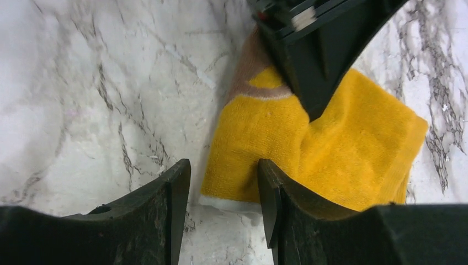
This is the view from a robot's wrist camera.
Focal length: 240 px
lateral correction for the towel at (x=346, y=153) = Right.
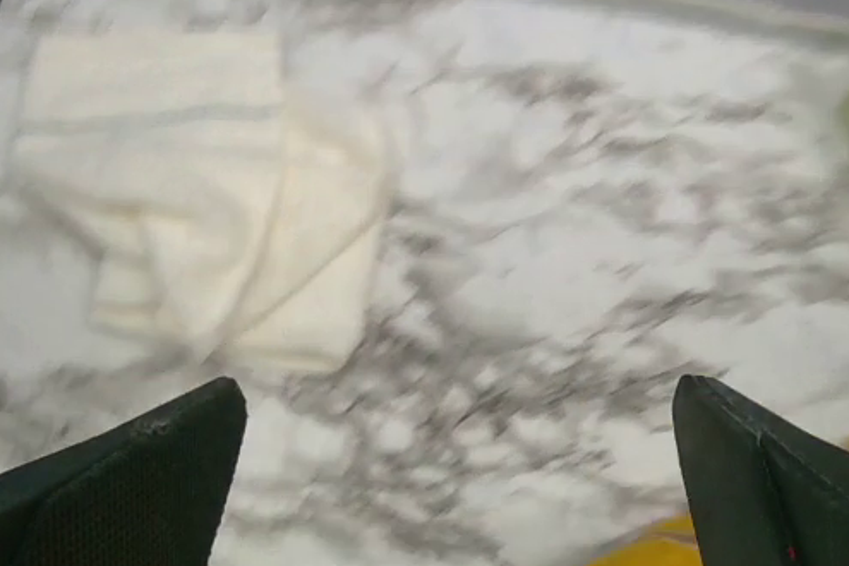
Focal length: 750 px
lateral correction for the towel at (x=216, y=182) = Left.
